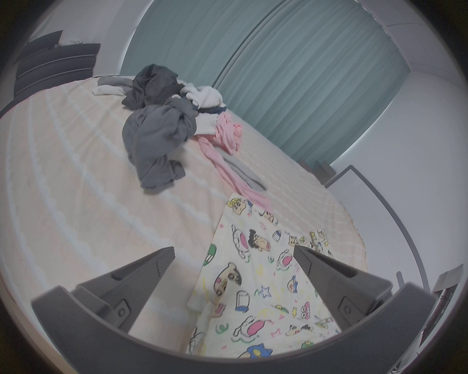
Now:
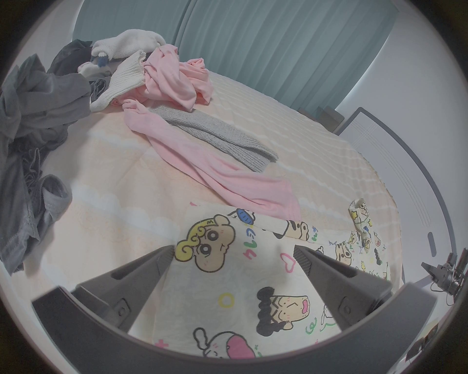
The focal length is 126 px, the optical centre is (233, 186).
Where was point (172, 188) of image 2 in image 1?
[225, 186]
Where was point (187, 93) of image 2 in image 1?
[233, 146]
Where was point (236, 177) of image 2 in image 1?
[247, 190]
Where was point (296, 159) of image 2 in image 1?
[279, 193]
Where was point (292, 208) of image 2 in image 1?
[268, 209]
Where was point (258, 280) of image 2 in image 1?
[250, 225]
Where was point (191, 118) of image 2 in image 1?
[231, 158]
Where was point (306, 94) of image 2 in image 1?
[307, 149]
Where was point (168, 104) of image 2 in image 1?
[221, 148]
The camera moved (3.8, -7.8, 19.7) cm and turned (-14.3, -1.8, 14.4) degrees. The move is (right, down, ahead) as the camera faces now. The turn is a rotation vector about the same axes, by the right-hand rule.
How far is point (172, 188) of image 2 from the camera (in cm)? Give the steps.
Same point in image 1: (225, 186)
Lens distortion: small
With the camera's turn undone = (225, 186) rotated by (14.3, 1.8, -14.4) degrees = (225, 156)
Disparity in x = 225 - 172 = 53 px
Pixels from centre = 225 - 233 = -8 px
Depth = (focal length × move right - pixels from centre × move ahead) / disparity = (126 × 3.8 - (-8) × 19.7) / 53 = (478.8 - (-157.6)) / 53 = 636.4 / 53 = 12.0 cm
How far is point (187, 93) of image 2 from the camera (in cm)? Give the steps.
Same point in image 1: (233, 146)
Lens distortion: too large to triangulate
Depth ≈ 16.6 cm
